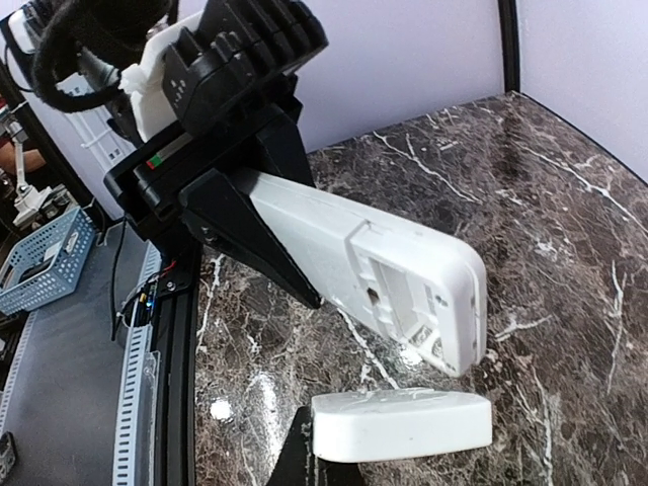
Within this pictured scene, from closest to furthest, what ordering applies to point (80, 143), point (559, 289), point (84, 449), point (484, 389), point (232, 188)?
point (232, 188) < point (484, 389) < point (559, 289) < point (84, 449) < point (80, 143)

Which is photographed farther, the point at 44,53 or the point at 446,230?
the point at 446,230

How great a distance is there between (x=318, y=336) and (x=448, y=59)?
0.610m

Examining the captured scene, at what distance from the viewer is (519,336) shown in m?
0.304

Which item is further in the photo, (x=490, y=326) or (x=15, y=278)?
(x=15, y=278)

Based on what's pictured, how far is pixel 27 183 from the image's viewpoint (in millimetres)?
992

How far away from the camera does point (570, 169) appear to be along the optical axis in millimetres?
431

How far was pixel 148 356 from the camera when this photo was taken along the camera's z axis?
42.4cm

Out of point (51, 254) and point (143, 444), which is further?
point (51, 254)

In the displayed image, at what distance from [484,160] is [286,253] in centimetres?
47.9

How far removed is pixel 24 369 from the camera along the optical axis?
0.486 meters

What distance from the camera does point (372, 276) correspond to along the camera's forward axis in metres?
0.099

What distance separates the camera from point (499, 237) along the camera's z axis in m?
0.396

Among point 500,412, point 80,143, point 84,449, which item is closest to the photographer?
point 500,412

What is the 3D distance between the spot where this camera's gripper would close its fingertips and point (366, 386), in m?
0.255

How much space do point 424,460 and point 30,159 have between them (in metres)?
1.403

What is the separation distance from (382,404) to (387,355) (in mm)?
293

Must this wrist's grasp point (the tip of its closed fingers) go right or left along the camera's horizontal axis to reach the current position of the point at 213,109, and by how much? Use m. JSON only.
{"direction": "left", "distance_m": 0.025}

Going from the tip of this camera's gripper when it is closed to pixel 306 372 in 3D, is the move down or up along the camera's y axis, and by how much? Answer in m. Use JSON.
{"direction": "down", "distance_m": 0.086}

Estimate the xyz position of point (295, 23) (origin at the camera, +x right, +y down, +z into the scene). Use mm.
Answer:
(-4, -49, 66)

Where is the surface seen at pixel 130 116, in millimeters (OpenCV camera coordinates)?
(-90, -62, 145)

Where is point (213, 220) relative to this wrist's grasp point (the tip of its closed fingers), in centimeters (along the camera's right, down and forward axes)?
(-4.1, -6.1, 4.1)

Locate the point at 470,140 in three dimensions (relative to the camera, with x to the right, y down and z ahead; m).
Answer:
(0.273, -0.182, 0.549)

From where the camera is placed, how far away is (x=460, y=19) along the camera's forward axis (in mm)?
566

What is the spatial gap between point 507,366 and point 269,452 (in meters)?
0.250

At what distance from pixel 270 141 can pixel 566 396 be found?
333 mm

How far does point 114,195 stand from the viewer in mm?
125
